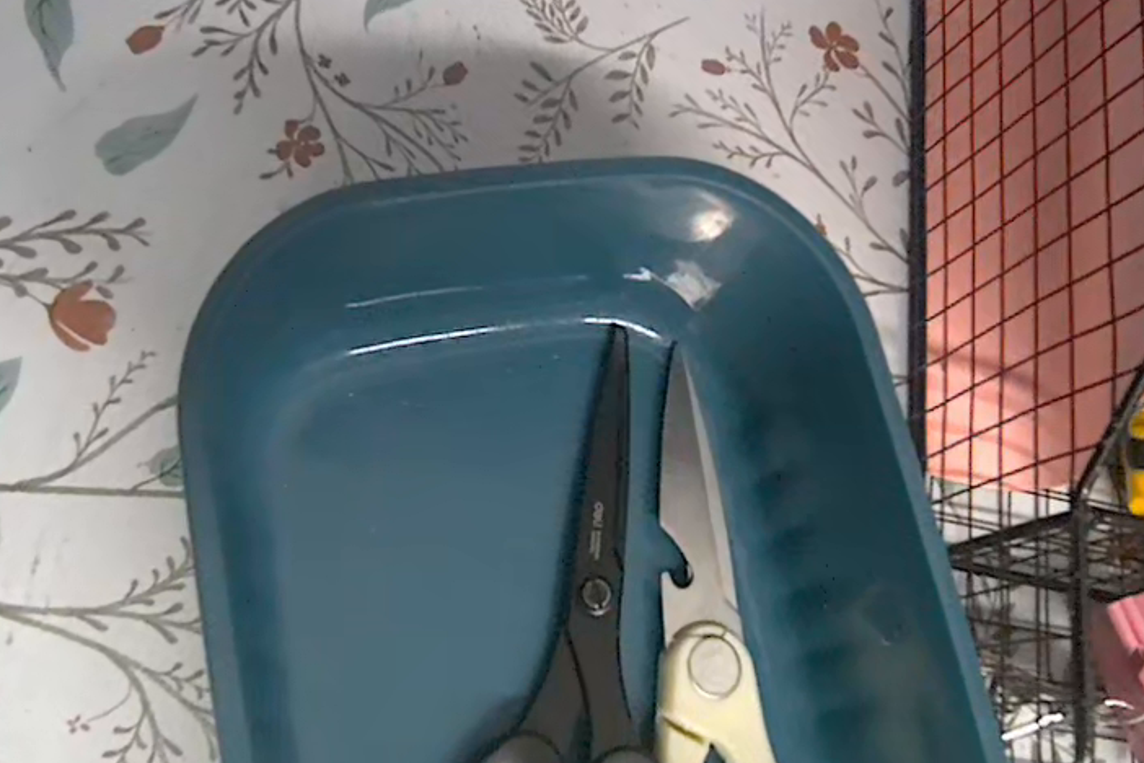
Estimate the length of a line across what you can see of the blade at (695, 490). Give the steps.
True span: about 6.9 cm
Opposite edges: (688, 360), (702, 619)
Apparent span = sqrt((702 - 688)^2 + (619 - 360)^2) = 259 px
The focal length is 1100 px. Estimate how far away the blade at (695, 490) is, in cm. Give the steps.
Distance = focal length * true span / apparent span = 1100 * 6.9 / 259 = 29.3 cm
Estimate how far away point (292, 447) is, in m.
0.28
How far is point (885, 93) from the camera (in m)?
0.38
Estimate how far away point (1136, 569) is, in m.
0.34
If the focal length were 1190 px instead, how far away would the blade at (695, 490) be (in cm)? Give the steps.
Distance = focal length * true span / apparent span = 1190 * 6.9 / 259 = 31.7 cm
